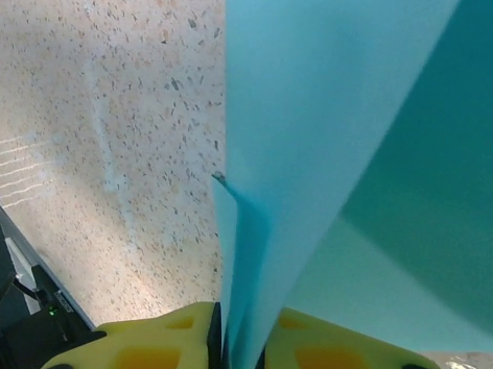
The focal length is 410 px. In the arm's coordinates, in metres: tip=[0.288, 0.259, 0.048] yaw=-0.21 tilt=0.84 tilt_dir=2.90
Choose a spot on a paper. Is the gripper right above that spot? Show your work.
Paper: pixel (339, 4)
Where the gripper would land: (335, 253)
Gap right in the picture ~ -0.007 m
Gap up in the picture ~ 0.065 m
Picture right, in the arm's axes = (cos(yaw), sin(yaw)) = (cos(-0.21), sin(-0.21)) = (0.978, -0.208)
Picture up, in the arm's axes = (-sin(yaw), cos(yaw)) = (0.208, 0.978)
Move = gap right * picture right + gap up * picture up = -0.007 * (0.978, -0.208) + 0.065 * (0.208, 0.978) = (0.007, 0.065) m
Goal = tip + move = (0.288, 0.259) + (0.007, 0.065) = (0.295, 0.324) m
Distance to move = sqrt(0.007**2 + 0.065**2) = 0.065 m
Lined up (within 0.02 m)? 0.065 >= 0.02, so no
